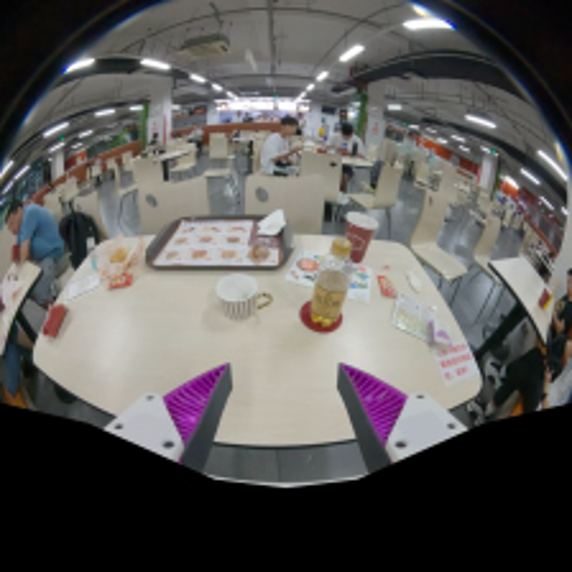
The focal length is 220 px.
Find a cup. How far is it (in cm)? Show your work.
Position in the image: (238, 297)
Edges: (223, 304), (257, 286)
Apparent span = √((257 − 223)² + (304 − 286)²) = 38 px
Actual span ≈ 7.5 cm
Distance from the camera = focal length × actual span / apparent span = 220 × 7.5 / 38 = 43.4 cm
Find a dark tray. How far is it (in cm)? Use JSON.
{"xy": [284, 238], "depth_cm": 62.7}
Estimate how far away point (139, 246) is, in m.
0.526
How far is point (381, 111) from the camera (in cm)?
460.4
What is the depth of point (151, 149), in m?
4.084
